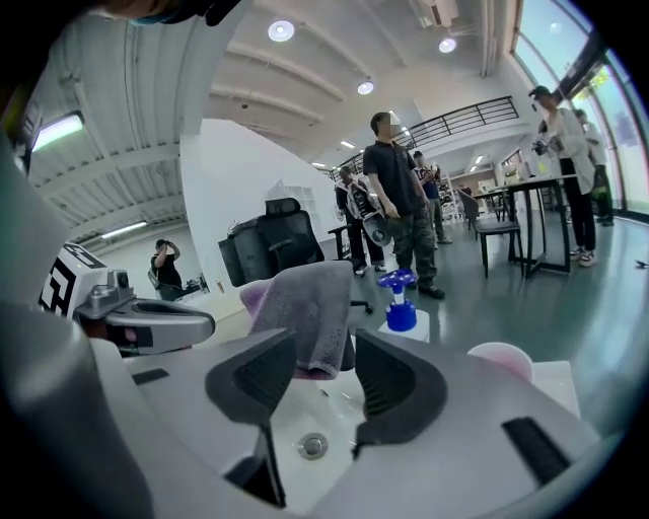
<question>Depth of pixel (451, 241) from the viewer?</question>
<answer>2.26 m</answer>
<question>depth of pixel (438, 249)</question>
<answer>2.17 m</answer>
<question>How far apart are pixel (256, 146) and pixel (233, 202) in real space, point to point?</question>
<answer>1.43 m</answer>
